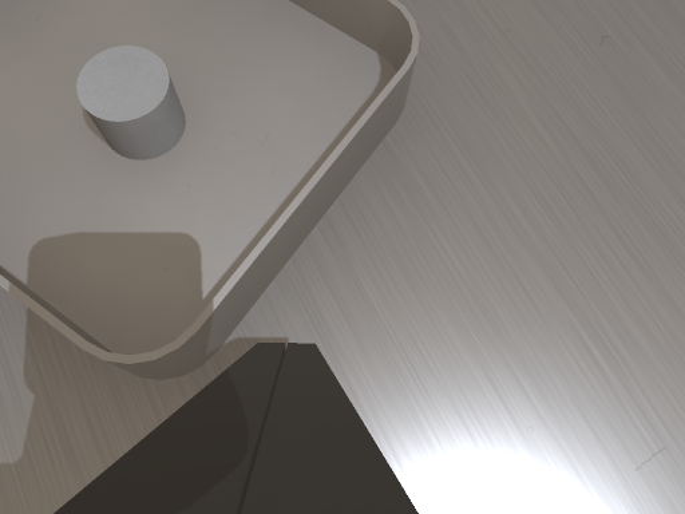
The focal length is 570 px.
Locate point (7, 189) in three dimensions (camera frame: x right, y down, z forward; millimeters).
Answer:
(-102, -21, 173)

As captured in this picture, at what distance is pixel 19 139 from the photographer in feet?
0.588

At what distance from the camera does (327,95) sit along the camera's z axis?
0.189 meters

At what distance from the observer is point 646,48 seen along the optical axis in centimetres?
20.4

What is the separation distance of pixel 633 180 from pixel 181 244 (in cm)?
14.5

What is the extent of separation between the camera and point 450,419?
15.8cm

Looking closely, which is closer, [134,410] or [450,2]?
[134,410]

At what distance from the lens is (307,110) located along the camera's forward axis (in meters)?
0.187

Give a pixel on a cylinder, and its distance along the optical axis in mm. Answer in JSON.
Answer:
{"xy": [131, 102], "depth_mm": 161}

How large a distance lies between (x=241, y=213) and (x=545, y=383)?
102mm

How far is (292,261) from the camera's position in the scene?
172mm

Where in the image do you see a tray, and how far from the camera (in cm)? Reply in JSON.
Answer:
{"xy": [206, 190], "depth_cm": 17.6}

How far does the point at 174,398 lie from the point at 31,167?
0.085 meters

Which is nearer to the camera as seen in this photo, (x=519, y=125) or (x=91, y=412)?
(x=91, y=412)

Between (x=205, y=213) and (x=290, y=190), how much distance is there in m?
0.027

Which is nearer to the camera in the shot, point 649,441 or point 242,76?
point 649,441

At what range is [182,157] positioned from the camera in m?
0.179

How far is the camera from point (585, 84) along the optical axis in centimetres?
19.8

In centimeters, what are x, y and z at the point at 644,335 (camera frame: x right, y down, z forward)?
(8.9, 2.3, 16.8)
